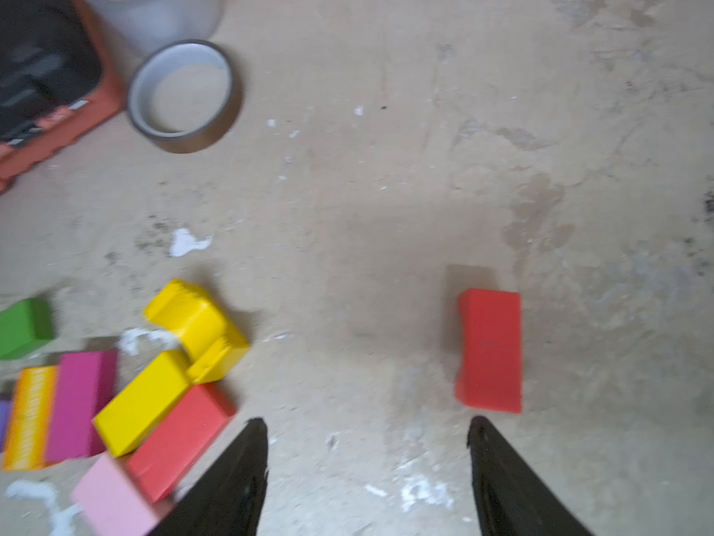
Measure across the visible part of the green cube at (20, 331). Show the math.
Actual span ≈ 3.2 cm
Edge pixels: (8, 308), (31, 351)
Span in pixels = √((31 - 8)² + (351 - 308)²) = 49 px
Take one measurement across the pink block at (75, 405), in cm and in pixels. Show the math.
Actual span ≈ 3.0 cm
Edge pixels: (54, 402), (100, 409)
Span in pixels = √((100 - 54)² + (409 - 402)²) = 47 px
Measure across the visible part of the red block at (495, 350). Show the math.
Actual span ≈ 3.0 cm
Edge pixels: (463, 350), (521, 351)
Span in pixels = √((521 - 463)² + (351 - 350)²) = 58 px
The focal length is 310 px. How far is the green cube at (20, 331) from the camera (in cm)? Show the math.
Depth = focal length · actual span / span in pixels = 310 · 3.2 / 49 = 20.2 cm
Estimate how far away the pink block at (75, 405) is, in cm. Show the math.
Depth = focal length · actual span / span in pixels = 310 · 3.0 / 47 = 19.8 cm
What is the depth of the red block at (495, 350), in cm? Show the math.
Depth = focal length · actual span / span in pixels = 310 · 3.0 / 58 = 16.0 cm
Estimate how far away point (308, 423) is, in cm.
19.7
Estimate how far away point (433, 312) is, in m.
0.206
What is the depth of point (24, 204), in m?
0.253
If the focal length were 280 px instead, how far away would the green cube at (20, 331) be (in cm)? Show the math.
Depth = focal length · actual span / span in pixels = 280 · 3.2 / 49 = 18.3 cm
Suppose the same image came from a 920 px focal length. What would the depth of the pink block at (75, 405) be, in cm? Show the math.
Depth = focal length · actual span / span in pixels = 920 · 3.0 / 47 = 58.7 cm
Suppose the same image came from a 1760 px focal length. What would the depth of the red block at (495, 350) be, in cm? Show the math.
Depth = focal length · actual span / span in pixels = 1760 · 3.0 / 58 = 91.0 cm
